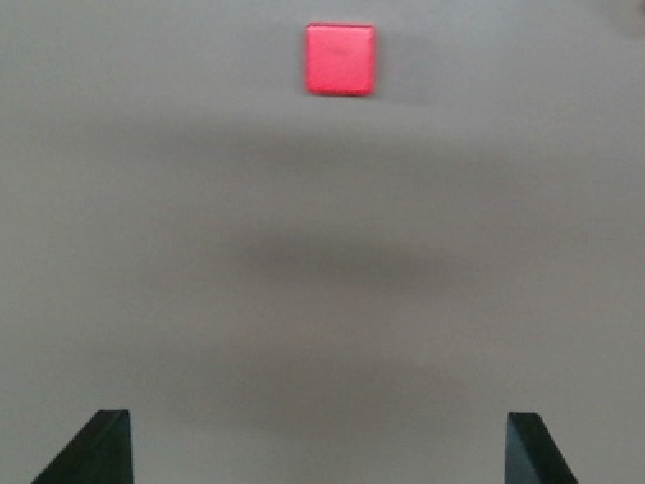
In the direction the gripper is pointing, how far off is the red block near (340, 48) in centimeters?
31.0 cm along the approach axis.

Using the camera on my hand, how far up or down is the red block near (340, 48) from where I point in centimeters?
13.5 cm up in the wrist view.

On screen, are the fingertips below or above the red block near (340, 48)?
In the photo, the fingertips are below the red block near (340, 48).

